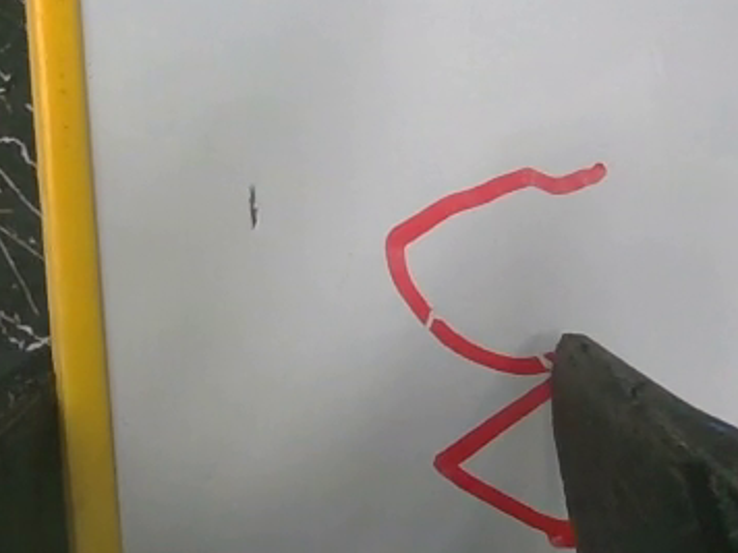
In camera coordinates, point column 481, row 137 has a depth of 5.8 inches.
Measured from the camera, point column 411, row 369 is 5.6 inches away.
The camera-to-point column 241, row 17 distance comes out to 5.0 inches.
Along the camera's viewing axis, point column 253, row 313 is 5.2 inches out.
